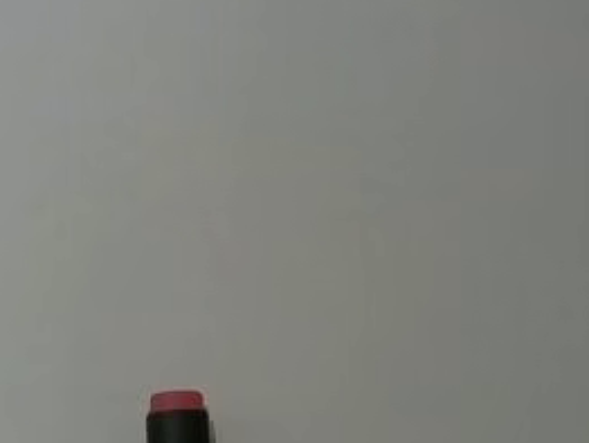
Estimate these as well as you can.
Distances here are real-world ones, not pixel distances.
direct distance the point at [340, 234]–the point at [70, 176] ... 7.0 cm
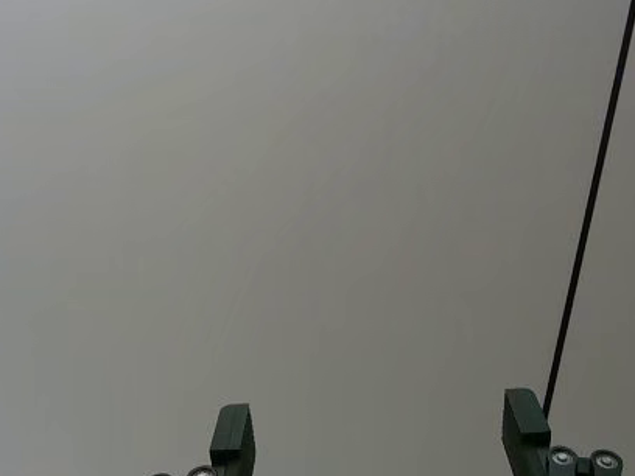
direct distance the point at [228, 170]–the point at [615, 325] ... 25.4 cm
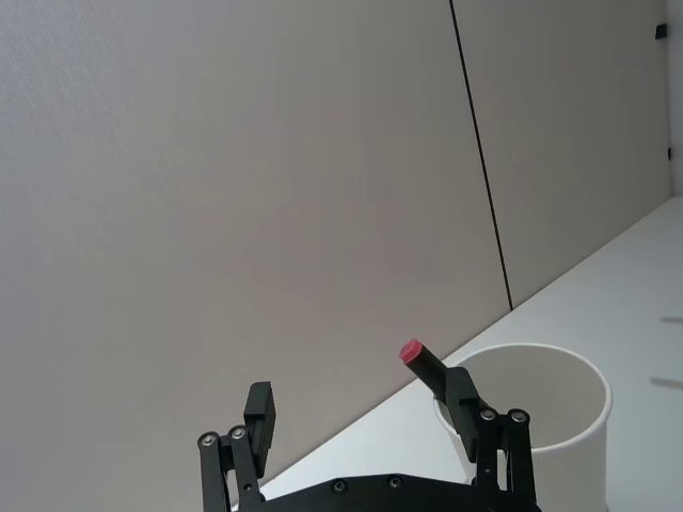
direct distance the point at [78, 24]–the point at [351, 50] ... 20.2 cm
